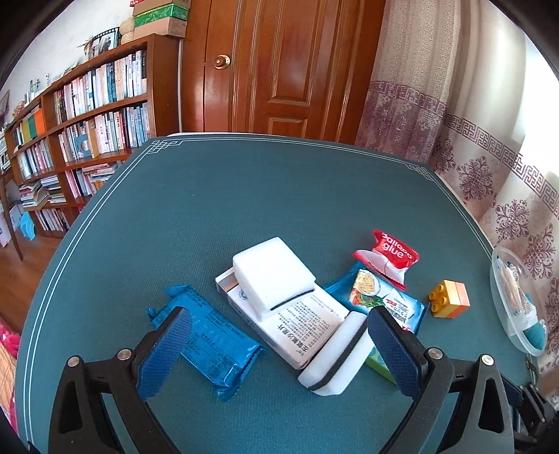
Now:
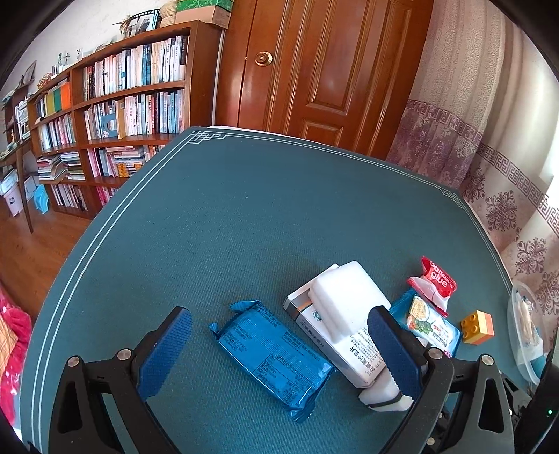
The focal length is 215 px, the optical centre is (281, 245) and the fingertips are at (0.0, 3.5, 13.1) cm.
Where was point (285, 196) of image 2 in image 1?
[231, 189]
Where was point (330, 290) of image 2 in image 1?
[245, 267]
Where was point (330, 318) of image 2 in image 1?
[250, 295]
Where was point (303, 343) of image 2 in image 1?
[228, 321]
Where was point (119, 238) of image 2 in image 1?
[85, 247]
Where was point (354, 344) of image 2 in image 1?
[283, 322]
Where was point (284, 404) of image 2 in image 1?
[211, 382]
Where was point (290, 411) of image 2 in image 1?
[217, 389]
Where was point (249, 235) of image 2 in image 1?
[192, 228]
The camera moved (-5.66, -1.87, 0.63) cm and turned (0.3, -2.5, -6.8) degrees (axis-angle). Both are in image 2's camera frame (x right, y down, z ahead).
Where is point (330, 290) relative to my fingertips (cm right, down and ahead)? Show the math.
Same point in image 1: (245, 267)
Lens distortion: small
With the camera's turn undone = (245, 267) rotated by (-0.3, 2.5, 6.8) degrees = (252, 264)
Shift in x = 252 - 330 = -78 px
Pixels from centre = 252 - 281 = -29 px
Depth = (focal length * move right - pixels from centre * move ahead) / shift = (215 * (-5.66) - (-29) * 0.63) / (-78) = (-1216.9 - (-18.27)) / (-78) = -1198.63 / (-78) = 15.4 cm
Right of the camera ~ 3.7 cm
Down from the camera ~ 3.4 cm
Offset = (right, down, depth) - fingertips = (3.7, 3.4, 15.4) - (0.0, 3.5, 13.1) = (3.7, -0.1, 2.3) cm
Between the fingers? no
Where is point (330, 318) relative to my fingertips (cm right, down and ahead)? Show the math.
Same point in image 1: (250, 295)
Lens distortion: small
With the camera's turn undone = (250, 295) rotated by (-0.3, 2.5, 6.8) degrees = (254, 292)
Shift in x = 254 - 330 = -76 px
Pixels from centre = 254 - 281 = -27 px
Depth = (focal length * move right - pixels from centre * move ahead) / shift = (215 * (-5.66) - (-27) * 0.63) / (-76) = (-1216.9 - (-17.01)) / (-76) = -1199.89 / (-76) = 15.8 cm
Right of the camera ~ 3.8 cm
Down from the camera ~ 5.7 cm
Offset = (right, down, depth) - fingertips = (3.8, 5.7, 15.8) - (0.0, 3.5, 13.1) = (3.8, 2.2, 2.7) cm
Between the fingers? no
